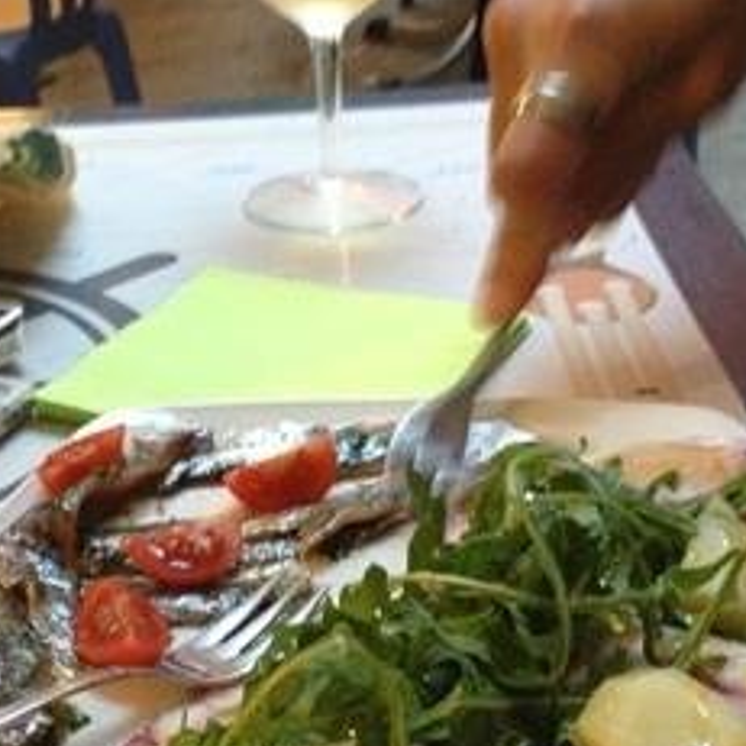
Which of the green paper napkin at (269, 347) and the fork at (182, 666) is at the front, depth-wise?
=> fork
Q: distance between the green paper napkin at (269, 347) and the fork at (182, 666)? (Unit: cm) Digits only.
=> 26.2
